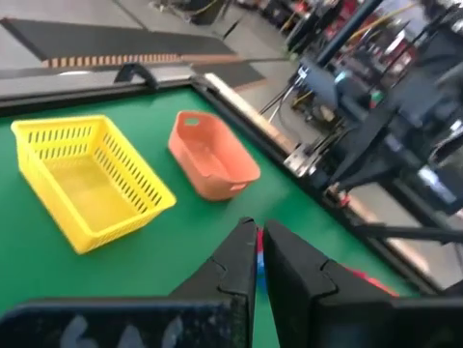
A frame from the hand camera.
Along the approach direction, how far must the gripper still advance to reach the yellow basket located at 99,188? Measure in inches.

That'd be 10.4 inches.

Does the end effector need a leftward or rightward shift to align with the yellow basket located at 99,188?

Pretty sure it's left.

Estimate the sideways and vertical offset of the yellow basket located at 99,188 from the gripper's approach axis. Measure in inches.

Move the gripper 7.0 inches left and 3.6 inches down.

